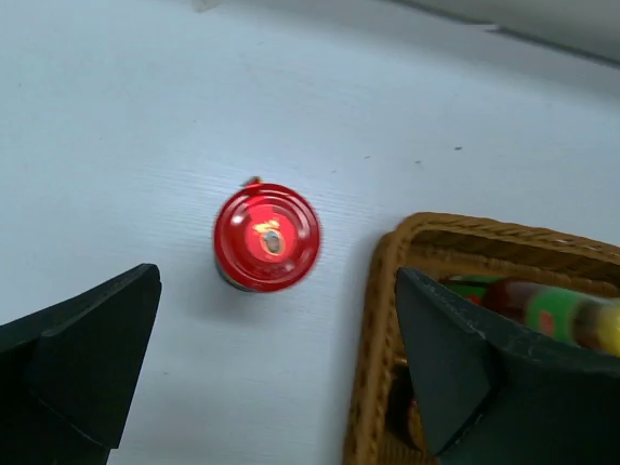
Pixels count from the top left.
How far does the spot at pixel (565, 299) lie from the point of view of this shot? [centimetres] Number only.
27
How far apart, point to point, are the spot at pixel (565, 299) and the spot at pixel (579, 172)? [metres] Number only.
0.27
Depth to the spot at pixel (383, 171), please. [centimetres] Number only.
42
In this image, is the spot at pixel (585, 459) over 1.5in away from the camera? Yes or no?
Yes.
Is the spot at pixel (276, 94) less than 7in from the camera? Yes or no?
No.
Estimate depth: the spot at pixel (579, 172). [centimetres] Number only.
47
